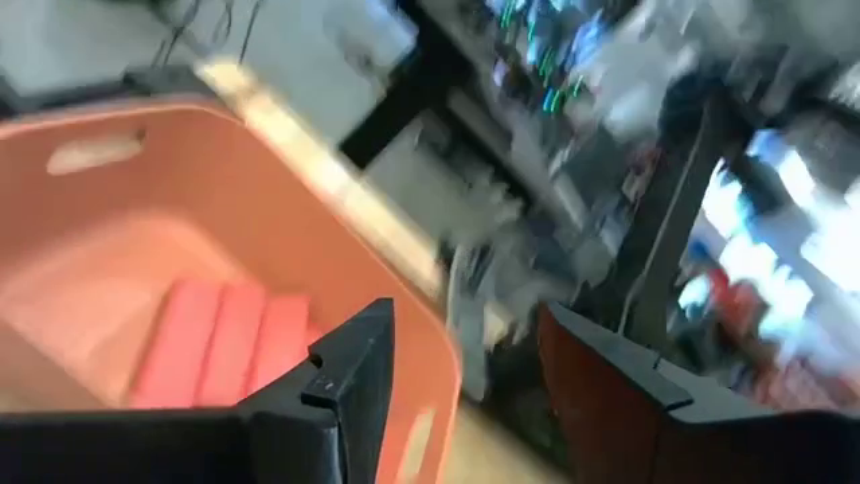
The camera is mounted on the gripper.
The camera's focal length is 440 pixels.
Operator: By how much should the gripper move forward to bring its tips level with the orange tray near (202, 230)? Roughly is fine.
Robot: 15 centimeters
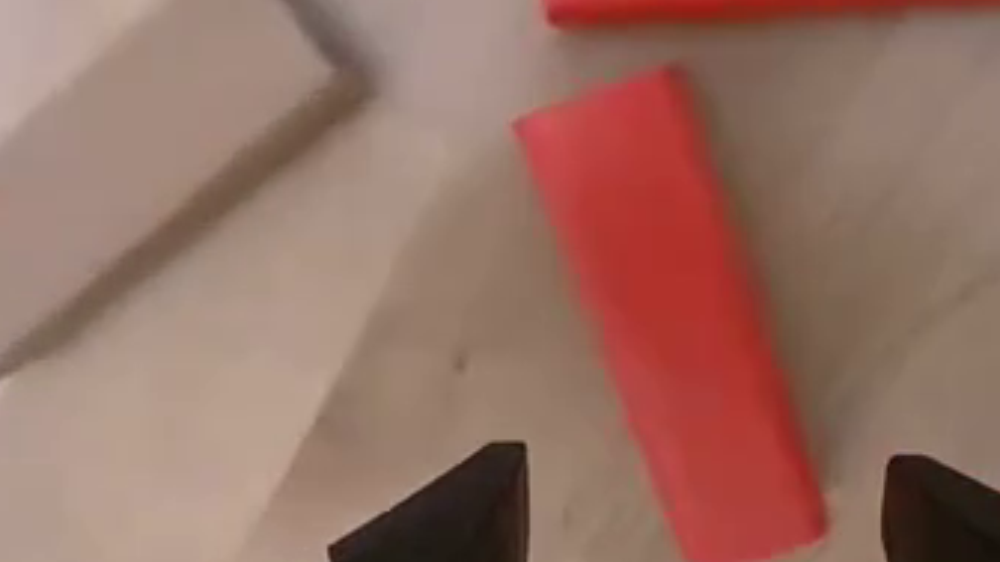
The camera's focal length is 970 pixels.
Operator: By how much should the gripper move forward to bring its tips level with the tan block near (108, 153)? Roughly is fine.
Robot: 4 centimeters
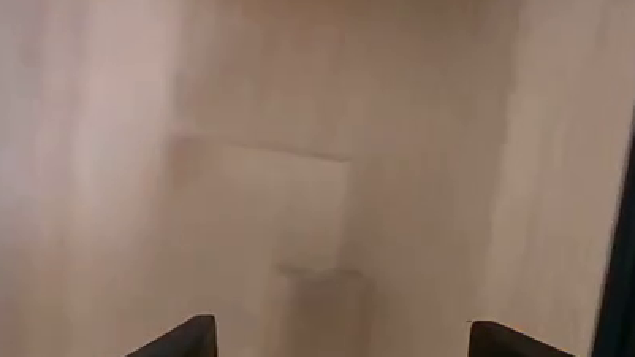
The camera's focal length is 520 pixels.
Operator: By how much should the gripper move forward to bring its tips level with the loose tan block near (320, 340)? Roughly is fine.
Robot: 3 centimeters
